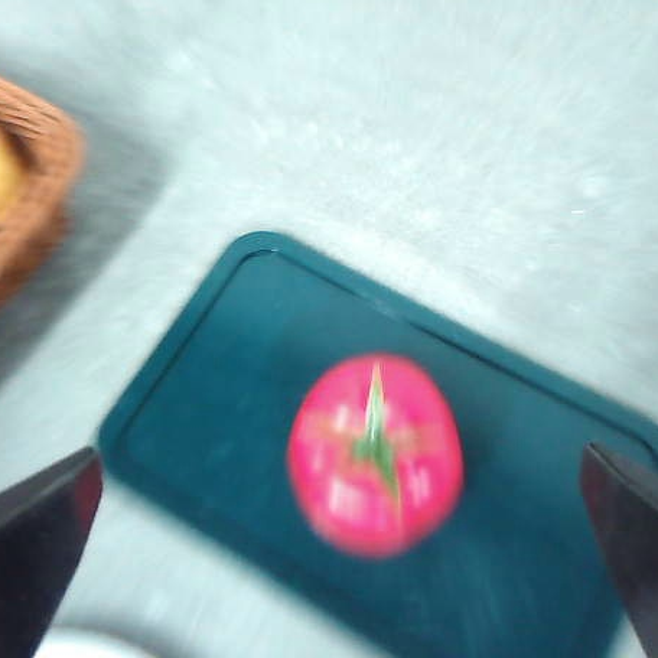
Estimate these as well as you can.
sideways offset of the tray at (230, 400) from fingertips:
5.8 cm to the left.
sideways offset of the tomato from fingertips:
1.3 cm to the right.
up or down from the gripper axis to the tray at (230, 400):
Down.
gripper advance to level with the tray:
19.5 cm.
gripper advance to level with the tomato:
11.7 cm.
